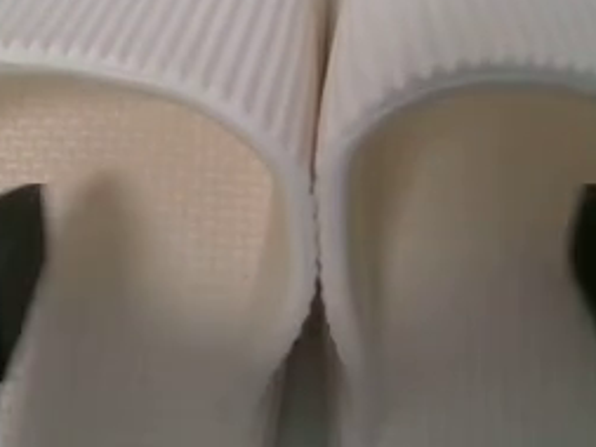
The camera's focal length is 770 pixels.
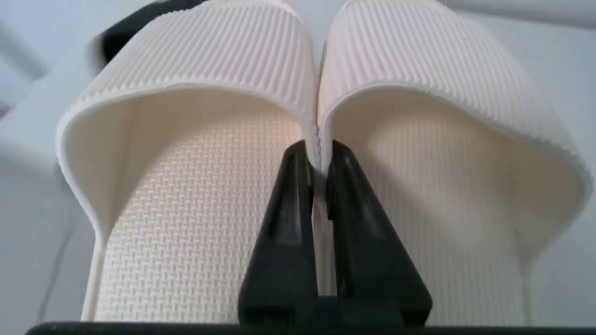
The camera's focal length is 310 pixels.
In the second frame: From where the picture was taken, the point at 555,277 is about 198 mm away.
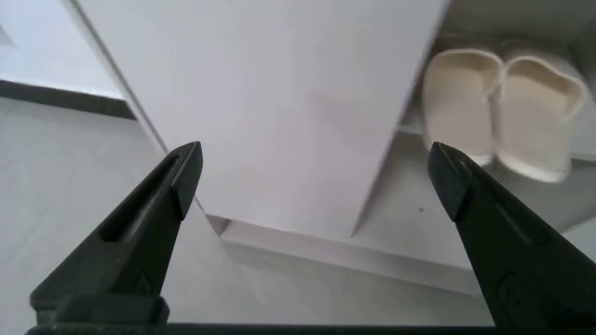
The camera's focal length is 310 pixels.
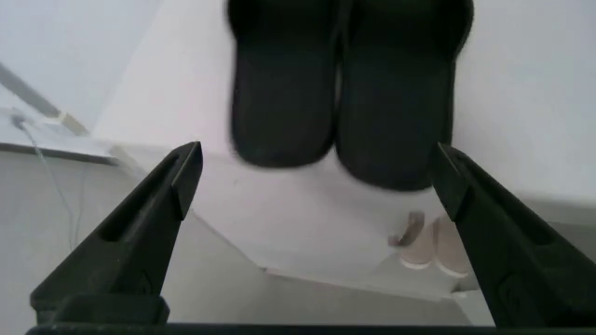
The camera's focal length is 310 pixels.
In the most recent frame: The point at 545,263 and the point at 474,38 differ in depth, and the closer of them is the point at 545,263.
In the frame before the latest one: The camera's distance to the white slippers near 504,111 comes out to 294 mm.
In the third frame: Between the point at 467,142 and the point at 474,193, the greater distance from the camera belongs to the point at 467,142.
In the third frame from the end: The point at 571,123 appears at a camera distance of 240 mm.
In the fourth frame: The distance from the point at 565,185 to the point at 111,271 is 242 mm.
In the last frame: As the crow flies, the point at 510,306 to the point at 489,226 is 21 mm.
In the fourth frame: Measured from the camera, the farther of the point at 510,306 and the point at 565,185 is the point at 565,185.
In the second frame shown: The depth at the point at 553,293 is 195 mm.
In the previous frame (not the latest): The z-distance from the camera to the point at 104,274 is 65 mm.
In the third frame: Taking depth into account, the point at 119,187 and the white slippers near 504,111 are 680 mm apart.
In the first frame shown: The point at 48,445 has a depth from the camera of 133 mm.
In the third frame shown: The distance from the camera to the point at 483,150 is 275 mm.
